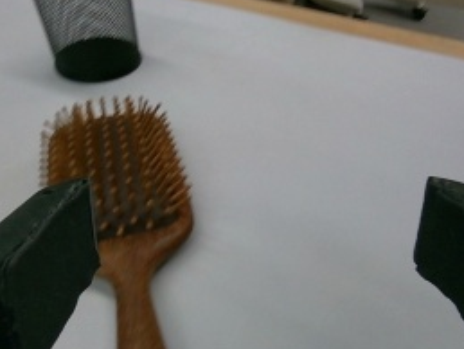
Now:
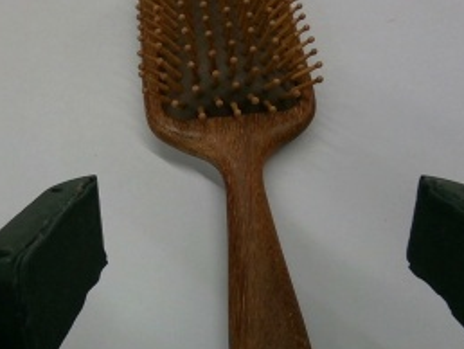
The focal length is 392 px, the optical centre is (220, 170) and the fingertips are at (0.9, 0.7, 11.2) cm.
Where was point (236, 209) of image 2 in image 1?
[123, 316]
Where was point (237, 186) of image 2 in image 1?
[124, 295]
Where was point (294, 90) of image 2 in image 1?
[170, 208]
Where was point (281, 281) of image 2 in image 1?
out of view
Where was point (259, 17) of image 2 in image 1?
[135, 155]
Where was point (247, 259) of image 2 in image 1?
out of view
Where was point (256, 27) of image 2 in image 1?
[133, 163]
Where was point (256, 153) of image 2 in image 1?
[141, 265]
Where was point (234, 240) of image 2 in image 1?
[121, 344]
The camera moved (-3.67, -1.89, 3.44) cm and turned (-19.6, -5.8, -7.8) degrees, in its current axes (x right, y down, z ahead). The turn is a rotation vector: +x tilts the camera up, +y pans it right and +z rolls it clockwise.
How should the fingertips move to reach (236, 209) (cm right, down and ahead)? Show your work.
Match in image 1: (123, 316)
Lens distortion: small
Without the rotation = (123, 316) rotated by (19.6, 5.8, 7.8) degrees = (160, 164)
Disparity in x = 160 - 236 = -76 px
Pixels from centre = 160 - 220 = -60 px
Depth = (focal length * move right - pixels from centre * move ahead) / disparity = (392 * (-3.67) - (-60) * 3.44) / (-76) = (-1438.64 - (-206.4)) / (-76) = -1232.24 / (-76) = 16.2 cm
Right of the camera = (x - centre x) * depth / focal length = (236 - 220) * 16.2 / 392 = 0.7 cm
Down from the camera = (y - centre y) * depth / focal length = (209 - 170) * 16.2 / 392 = 1.6 cm
From the fingertips = (right, down, depth) - fingertips = (0.7, 1.6, 16.2) - (0.9, 0.7, 11.2) = (-0.2, 0.9, 5.0) cm
Between the fingers? no
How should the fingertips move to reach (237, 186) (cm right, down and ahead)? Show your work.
Match in image 1: (124, 295)
Lens distortion: small
Without the rotation = (124, 295) rotated by (19.6, 5.8, 7.8) degrees = (162, 146)
Disparity in x = 162 - 237 = -75 px
Pixels from centre = 162 - 220 = -58 px
Depth = (focal length * move right - pixels from centre * move ahead) / disparity = (392 * (-3.67) - (-58) * 3.44) / (-75) = (-1438.64 - (-199.52)) / (-75) = -1239.12 / (-75) = 16.5 cm
Right of the camera = (x - centre x) * depth / focal length = (237 - 220) * 16.5 / 392 = 0.7 cm
Down from the camera = (y - centre y) * depth / focal length = (186 - 170) * 16.5 / 392 = 0.7 cm
From the fingertips = (right, down, depth) - fingertips = (0.7, 0.7, 16.5) - (0.9, 0.7, 11.2) = (-0.2, 0.0, 5.3) cm
Between the fingers? no
